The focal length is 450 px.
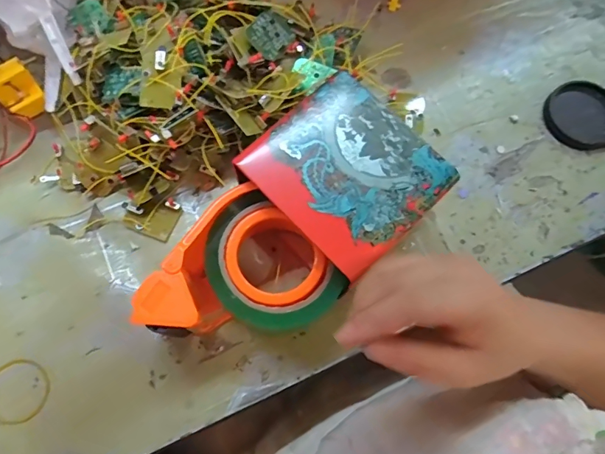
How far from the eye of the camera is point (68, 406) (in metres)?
0.341

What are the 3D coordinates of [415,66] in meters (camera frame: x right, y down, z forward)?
(0.108, -0.153, 0.436)

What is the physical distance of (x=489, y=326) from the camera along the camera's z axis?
23.3cm

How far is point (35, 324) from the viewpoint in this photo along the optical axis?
14.10 inches

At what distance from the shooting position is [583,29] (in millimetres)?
461

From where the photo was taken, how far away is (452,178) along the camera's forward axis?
305mm

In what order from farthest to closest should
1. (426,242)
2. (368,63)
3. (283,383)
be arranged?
(368,63), (426,242), (283,383)

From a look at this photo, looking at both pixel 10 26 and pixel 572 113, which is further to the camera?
pixel 572 113

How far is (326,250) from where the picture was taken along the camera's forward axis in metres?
0.291

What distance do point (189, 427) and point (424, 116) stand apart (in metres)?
0.336

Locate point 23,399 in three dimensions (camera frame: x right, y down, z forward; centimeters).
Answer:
(-21.5, 13.3, 33.9)

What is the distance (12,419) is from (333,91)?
0.343 meters

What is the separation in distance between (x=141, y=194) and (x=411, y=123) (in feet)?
0.813

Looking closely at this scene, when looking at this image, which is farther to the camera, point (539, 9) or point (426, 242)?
point (539, 9)

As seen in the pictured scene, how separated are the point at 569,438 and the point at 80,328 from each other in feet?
1.144

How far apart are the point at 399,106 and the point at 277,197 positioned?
0.600 ft

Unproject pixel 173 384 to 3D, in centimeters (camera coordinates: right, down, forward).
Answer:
(-10.2, 12.4, 34.9)

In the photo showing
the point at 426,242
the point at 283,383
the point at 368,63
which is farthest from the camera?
the point at 368,63

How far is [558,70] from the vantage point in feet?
1.452

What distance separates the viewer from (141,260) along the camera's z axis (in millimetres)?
374

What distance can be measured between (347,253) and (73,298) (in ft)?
0.767

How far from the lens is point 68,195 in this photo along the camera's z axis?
390 millimetres
